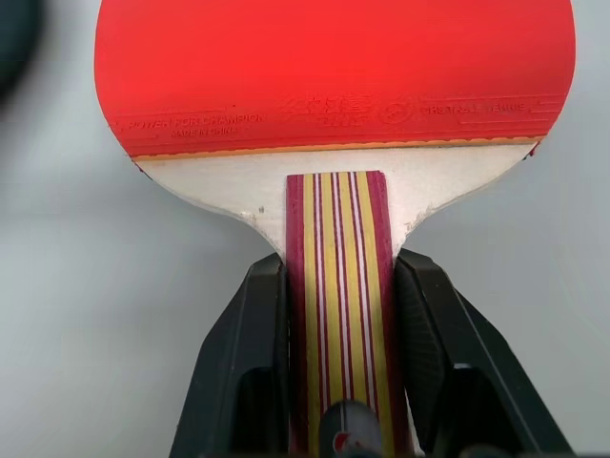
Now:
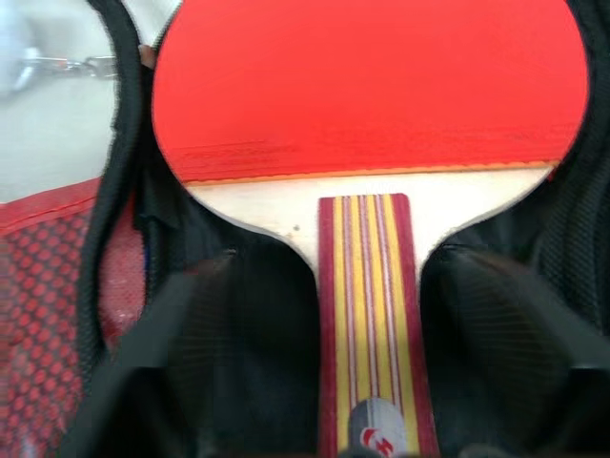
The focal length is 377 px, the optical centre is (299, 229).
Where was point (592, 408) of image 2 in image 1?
on the gripper
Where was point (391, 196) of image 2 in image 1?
moved
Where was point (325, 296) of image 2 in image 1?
moved
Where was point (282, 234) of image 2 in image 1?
moved
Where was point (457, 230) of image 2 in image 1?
moved
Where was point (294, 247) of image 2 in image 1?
moved
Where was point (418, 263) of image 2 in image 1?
moved
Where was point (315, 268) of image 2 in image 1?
moved
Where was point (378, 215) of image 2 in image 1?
moved
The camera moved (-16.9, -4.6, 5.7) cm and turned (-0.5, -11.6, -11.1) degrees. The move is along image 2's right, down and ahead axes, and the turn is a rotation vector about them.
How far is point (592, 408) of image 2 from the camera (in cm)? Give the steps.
In image 1: it moves with the camera, so can't triangulate
Depth by eye ≈ 6.1 cm
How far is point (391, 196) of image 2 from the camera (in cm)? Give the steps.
In image 1: it moved, so can't triangulate
Depth by eye ≈ 10.5 cm
